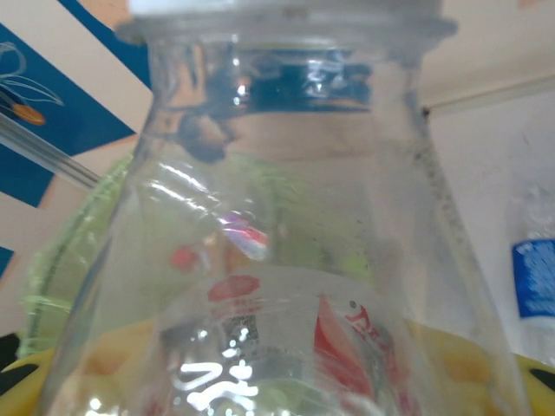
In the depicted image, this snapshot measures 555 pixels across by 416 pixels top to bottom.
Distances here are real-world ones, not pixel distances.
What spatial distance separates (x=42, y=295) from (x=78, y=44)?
419 millimetres

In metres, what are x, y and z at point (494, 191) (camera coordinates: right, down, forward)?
(0.277, -0.022, 0.428)

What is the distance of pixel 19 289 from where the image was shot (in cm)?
73.7

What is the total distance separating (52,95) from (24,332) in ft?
1.735

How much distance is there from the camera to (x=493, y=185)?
43.2 cm

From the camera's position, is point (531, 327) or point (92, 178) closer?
point (531, 327)

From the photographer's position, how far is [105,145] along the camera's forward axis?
77.0cm

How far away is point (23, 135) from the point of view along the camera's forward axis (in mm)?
764

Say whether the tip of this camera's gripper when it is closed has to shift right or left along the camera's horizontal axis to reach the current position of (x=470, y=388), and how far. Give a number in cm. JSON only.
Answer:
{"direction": "right", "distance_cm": 3.2}

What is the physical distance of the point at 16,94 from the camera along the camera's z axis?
0.664 meters

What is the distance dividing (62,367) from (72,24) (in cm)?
59.9

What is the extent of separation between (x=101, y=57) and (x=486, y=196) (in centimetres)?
61.1

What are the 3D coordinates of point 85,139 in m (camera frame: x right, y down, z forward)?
(-0.428, -0.155, 0.761)

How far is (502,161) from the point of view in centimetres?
44.0

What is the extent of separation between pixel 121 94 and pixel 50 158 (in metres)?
0.339

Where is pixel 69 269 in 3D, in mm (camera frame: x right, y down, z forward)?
(-207, 61, 339)

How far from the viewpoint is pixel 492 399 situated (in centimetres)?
6.0

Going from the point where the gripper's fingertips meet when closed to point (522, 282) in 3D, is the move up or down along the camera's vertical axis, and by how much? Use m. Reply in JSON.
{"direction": "down", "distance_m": 0.040}

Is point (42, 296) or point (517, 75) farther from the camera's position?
point (517, 75)

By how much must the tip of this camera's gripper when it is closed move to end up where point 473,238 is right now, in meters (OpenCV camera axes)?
(0.240, 0.004, 0.320)

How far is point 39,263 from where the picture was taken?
1.069 ft

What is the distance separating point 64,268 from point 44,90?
0.475 metres

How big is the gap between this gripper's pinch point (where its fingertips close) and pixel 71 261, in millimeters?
324

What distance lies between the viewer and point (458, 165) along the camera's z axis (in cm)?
46.8

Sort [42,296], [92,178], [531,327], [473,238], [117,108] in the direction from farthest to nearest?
[92,178] → [117,108] → [473,238] → [531,327] → [42,296]

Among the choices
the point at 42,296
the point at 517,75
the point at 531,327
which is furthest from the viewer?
the point at 517,75
